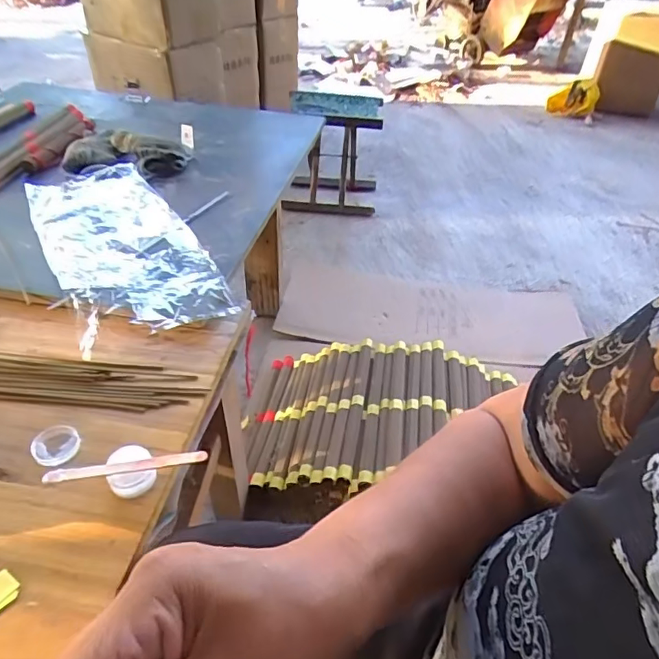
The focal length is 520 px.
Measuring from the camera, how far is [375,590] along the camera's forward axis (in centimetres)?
19.4

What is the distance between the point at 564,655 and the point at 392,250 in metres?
1.334

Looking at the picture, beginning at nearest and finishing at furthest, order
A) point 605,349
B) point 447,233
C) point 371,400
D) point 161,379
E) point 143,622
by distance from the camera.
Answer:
point 143,622 < point 605,349 < point 161,379 < point 371,400 < point 447,233

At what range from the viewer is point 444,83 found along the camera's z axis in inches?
100.25

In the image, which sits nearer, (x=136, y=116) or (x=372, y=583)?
(x=372, y=583)

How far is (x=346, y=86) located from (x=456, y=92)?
53.2 centimetres

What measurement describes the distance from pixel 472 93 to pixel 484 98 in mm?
77

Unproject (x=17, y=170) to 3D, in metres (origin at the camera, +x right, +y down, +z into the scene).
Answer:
(-0.486, -0.248, 0.806)

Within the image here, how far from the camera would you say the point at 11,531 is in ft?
1.297

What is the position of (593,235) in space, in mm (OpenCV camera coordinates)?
(810, -290, 1587)

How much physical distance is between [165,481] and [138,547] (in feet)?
0.183

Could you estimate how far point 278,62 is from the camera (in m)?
2.130

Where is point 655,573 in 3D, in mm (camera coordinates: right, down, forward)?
(94, 70, 149)

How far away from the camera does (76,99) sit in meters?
1.076

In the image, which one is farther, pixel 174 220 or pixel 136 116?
pixel 136 116

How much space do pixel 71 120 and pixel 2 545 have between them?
0.841 m

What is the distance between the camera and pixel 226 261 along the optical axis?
64.3 cm

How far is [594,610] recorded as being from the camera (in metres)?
0.176

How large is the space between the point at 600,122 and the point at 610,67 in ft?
0.727

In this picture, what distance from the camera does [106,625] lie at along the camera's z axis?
0.503ft

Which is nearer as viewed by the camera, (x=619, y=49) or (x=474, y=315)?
(x=474, y=315)

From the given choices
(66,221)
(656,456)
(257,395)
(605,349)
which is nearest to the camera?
(656,456)

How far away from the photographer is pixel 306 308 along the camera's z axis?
48.56 inches
